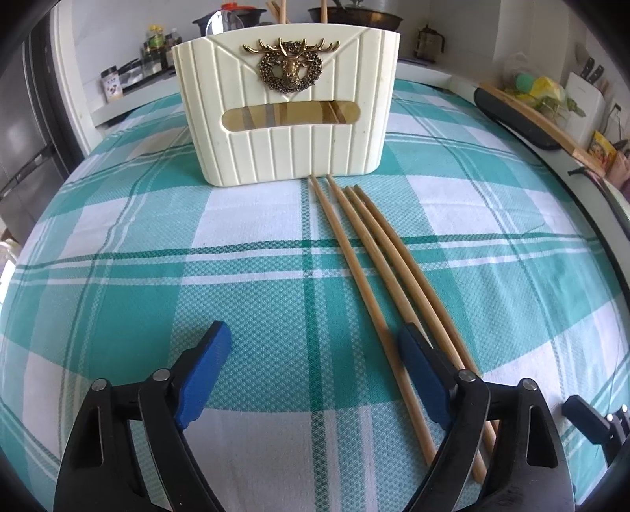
**Question:** What's the distance from my viewpoint to the spot at pixel (114, 342)? Say it as you would aloud.
**Answer:** eleven centimetres

**Question:** Does the camera see the brass stag badge at (291, 65) from a shorter distance than the cream ribbed plastic holder at (287, 114)? (Y/N)
**Answer:** Y

**Question:** What's the z-distance of the teal-and-white plaid cloth at (158, 275) from the camera? Say it as you would aloud.
**Answer:** fourteen centimetres

